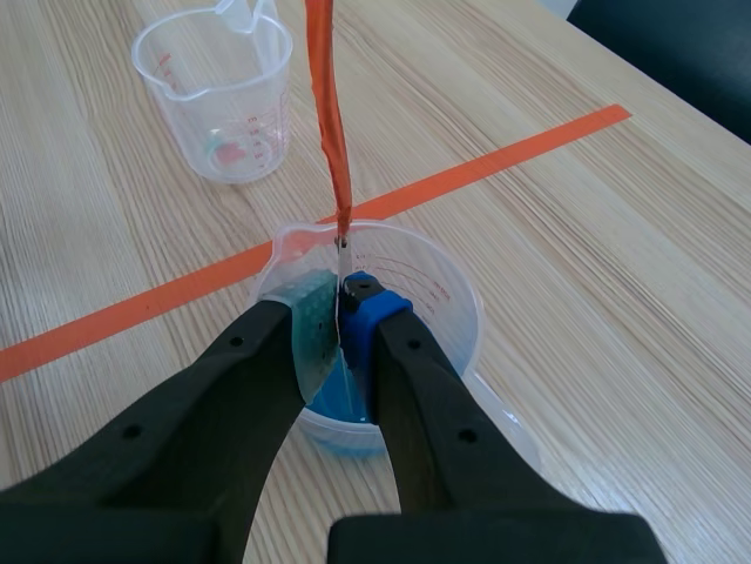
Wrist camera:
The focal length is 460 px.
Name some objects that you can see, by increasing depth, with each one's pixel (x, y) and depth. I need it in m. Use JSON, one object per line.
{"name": "orange tape strip", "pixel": [19, 358], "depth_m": 0.257}
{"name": "clear plastic measuring cup", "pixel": [217, 75], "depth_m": 0.336}
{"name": "black chair", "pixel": [699, 51], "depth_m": 0.454}

